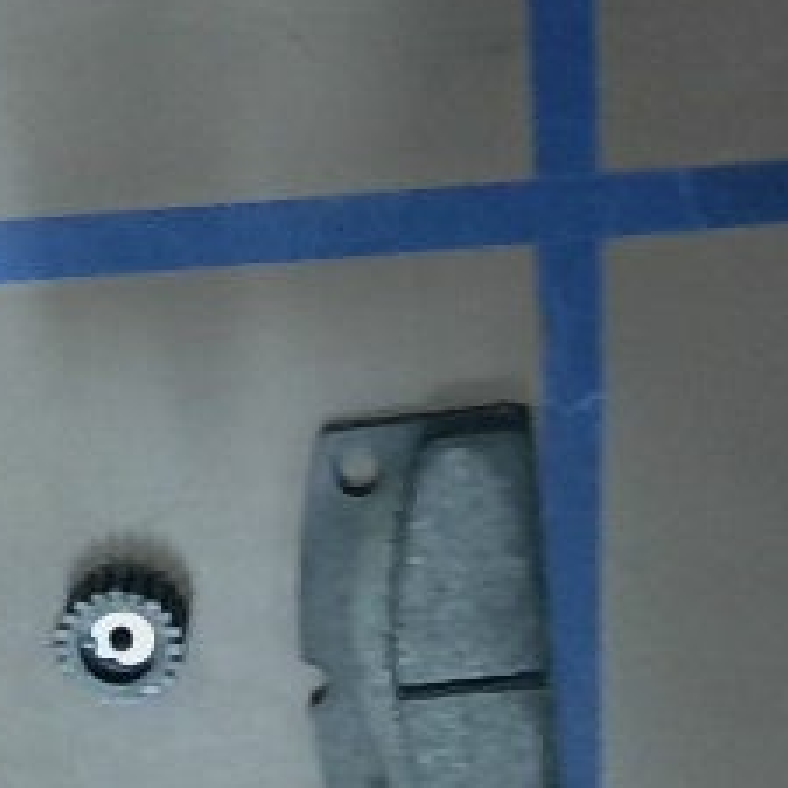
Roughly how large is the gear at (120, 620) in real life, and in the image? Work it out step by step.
Physical size ≈ 2.3 cm
Edge pixels: (120, 562), (120, 695)
Size in pixels = 695 - 562 = 133 px
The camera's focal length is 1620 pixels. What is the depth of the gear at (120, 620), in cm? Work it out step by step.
Depth = focal length × physical size / size in pixels = 1620 × 2.3 / 133 = 28.0 cm
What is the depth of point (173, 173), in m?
0.249
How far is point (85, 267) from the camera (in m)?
0.254
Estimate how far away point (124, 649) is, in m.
0.270
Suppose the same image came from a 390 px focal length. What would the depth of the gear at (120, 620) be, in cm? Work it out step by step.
Depth = focal length × physical size / size in pixels = 390 × 2.3 / 133 = 6.7 cm
